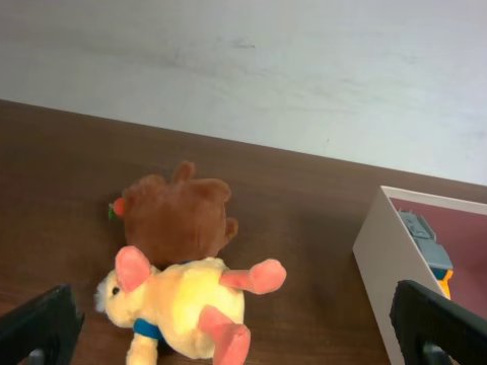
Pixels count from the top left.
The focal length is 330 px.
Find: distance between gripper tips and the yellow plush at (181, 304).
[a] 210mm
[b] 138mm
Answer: [b] 138mm
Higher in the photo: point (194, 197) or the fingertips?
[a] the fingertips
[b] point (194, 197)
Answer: [b] point (194, 197)
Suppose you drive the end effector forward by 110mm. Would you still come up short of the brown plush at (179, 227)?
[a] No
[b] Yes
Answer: [b] Yes
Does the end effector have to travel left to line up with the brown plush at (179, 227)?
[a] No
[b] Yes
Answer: [b] Yes
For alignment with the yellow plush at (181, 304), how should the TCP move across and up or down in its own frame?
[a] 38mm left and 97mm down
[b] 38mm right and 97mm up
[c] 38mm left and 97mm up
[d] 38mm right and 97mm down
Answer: [a] 38mm left and 97mm down
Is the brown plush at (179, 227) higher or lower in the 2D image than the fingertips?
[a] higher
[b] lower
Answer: [a] higher
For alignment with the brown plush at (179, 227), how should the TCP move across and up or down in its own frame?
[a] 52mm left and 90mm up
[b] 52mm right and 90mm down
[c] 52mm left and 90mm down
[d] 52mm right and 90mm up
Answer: [c] 52mm left and 90mm down
